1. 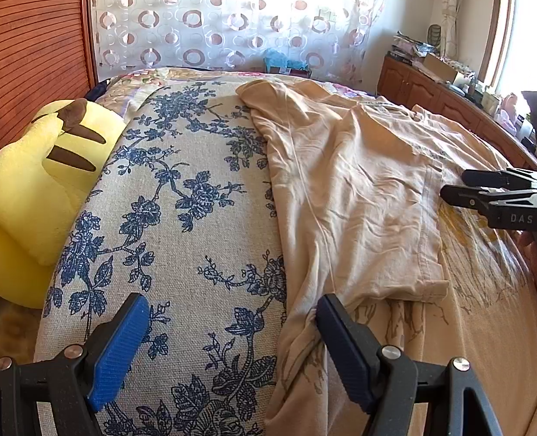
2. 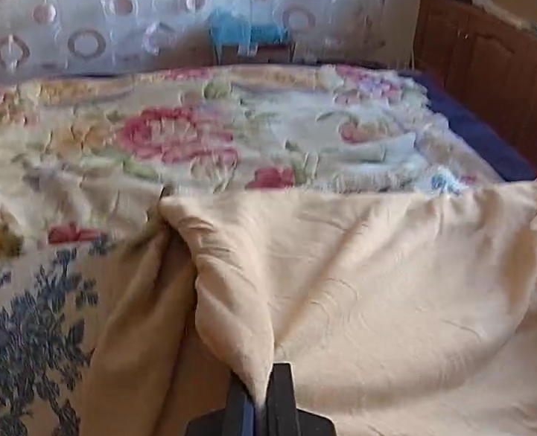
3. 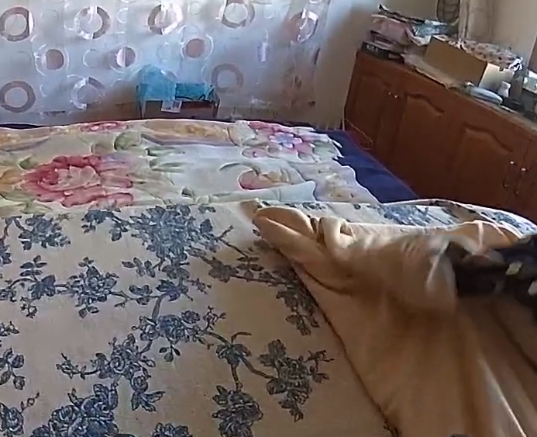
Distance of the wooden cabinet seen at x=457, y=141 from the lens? 67.9 in
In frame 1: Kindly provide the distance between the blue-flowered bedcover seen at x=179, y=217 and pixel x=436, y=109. 75.4 in
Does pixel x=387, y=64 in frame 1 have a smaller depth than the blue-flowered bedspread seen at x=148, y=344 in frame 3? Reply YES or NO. NO
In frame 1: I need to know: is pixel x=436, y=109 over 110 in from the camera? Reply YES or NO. NO
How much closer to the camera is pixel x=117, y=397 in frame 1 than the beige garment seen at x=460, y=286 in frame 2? 7.8 in
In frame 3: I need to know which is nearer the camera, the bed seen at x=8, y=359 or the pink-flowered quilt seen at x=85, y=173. The bed
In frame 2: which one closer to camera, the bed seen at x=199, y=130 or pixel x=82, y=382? Pixel x=82, y=382
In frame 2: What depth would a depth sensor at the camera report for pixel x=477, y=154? 41.4 in
